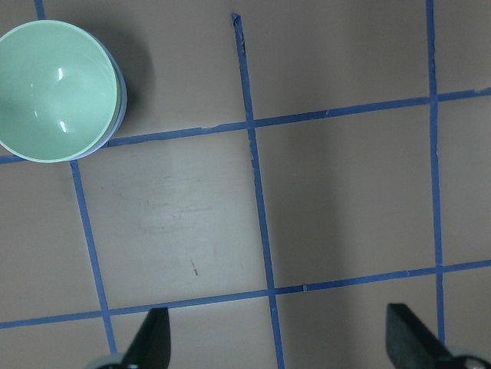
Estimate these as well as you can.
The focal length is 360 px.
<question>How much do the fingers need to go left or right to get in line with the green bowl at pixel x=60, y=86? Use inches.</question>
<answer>9.8 inches to the left.</answer>
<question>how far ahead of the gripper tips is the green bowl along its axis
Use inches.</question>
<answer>Approximately 11.8 inches.</answer>
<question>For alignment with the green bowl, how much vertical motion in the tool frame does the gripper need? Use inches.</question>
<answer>5.8 inches up.</answer>
